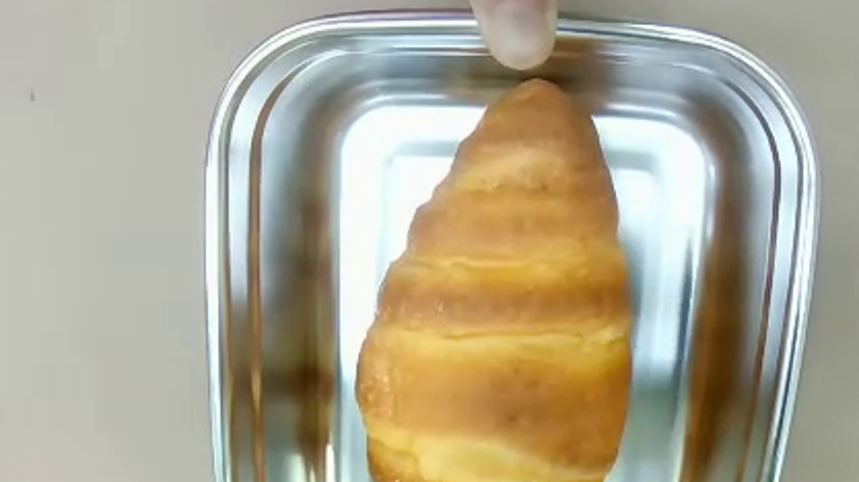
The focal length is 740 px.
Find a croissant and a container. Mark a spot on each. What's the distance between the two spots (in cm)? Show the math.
Croissant: pixel (497, 351), depth: about 16.4 cm
Container: pixel (347, 114), depth: about 19.3 cm
Gap across the image: about 7.4 cm
Depth gap = 19.3 - 16.4 = 2.9 cm
Distance = sqrt(gap across the image^2 + depth gap^2) = sqrt(7.4^2 + 2.9^2) = 7.9 cm
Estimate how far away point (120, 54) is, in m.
0.206
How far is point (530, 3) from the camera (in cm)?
12.6
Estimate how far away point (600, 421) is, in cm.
16.9
